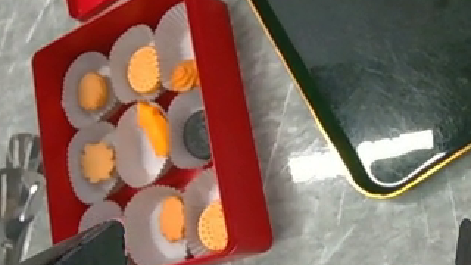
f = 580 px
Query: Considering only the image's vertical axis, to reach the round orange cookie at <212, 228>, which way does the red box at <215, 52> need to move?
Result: Down
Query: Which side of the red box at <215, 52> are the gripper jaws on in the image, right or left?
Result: Right
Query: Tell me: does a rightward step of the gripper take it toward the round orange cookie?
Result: No
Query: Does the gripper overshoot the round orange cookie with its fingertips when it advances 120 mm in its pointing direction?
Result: No
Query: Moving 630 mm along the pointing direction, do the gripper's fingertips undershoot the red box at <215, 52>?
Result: No
